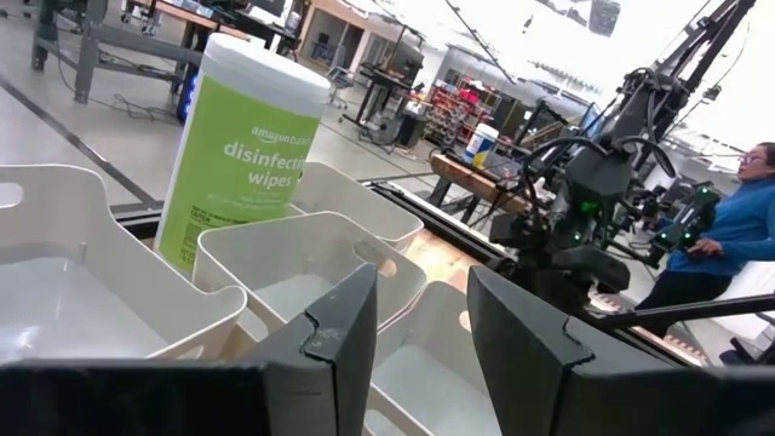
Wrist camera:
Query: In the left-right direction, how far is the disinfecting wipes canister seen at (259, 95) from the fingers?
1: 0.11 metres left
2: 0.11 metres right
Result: 1
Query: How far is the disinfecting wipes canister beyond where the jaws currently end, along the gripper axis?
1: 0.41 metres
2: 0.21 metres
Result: 2
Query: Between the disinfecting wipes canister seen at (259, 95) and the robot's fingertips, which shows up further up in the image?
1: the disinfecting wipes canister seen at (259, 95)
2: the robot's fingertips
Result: 1
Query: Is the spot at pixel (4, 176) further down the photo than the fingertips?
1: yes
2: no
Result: 2
